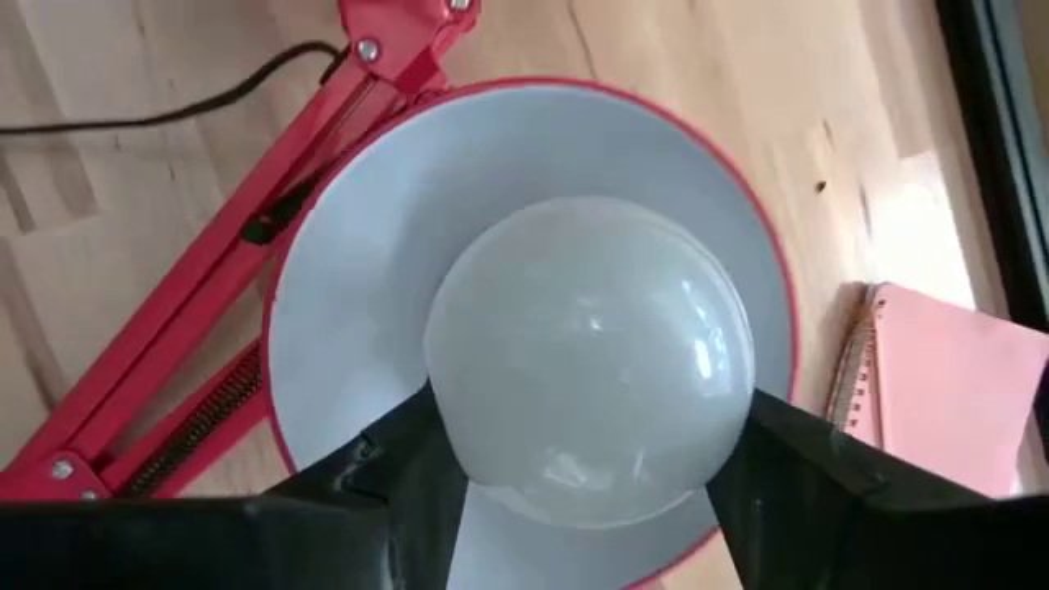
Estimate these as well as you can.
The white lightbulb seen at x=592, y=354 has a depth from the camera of 8 centimetres.
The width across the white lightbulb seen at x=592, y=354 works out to 5 centimetres.
